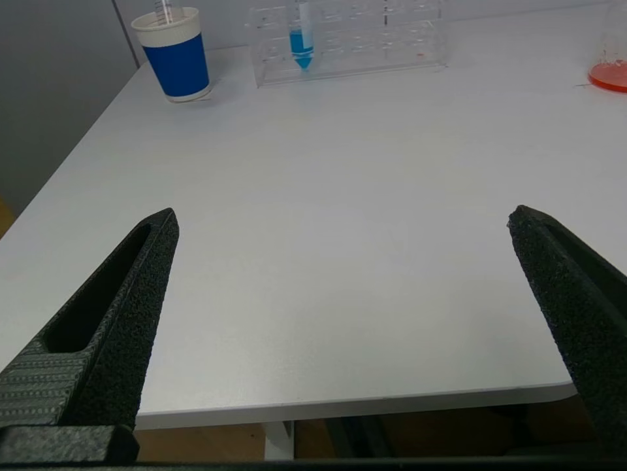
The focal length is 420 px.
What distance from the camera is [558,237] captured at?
0.103 meters

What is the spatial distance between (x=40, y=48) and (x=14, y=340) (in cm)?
68.7

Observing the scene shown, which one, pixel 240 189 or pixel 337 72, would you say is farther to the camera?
pixel 337 72

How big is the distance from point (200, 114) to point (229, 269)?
10.40 inches

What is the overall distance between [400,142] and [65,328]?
352 millimetres

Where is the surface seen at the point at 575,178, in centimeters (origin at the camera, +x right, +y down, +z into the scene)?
(20.3, -4.4, 32.1)

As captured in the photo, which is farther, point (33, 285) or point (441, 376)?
point (33, 285)

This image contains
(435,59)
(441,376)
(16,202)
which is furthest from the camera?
(16,202)

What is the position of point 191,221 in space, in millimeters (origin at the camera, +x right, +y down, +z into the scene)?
(-99, -11, 343)

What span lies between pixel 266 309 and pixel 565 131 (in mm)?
309

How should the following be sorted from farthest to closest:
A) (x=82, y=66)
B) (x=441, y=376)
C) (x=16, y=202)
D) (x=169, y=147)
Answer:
(x=16, y=202), (x=82, y=66), (x=169, y=147), (x=441, y=376)

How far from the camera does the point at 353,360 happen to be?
0.233 m

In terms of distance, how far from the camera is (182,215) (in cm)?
35.1

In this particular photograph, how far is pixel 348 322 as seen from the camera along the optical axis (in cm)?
25.2

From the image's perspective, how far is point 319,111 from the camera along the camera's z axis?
45.8 centimetres

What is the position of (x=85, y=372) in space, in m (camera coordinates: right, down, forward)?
(-0.039, 0.023, 0.071)

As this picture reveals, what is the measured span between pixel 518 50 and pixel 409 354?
0.457 meters

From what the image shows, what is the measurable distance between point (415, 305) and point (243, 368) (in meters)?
0.107

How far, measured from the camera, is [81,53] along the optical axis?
753mm

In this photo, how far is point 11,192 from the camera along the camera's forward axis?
0.981 meters

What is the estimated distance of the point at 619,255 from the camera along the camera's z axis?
0.263 metres

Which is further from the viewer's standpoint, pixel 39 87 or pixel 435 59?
pixel 39 87

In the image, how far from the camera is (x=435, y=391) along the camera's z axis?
8.42 inches
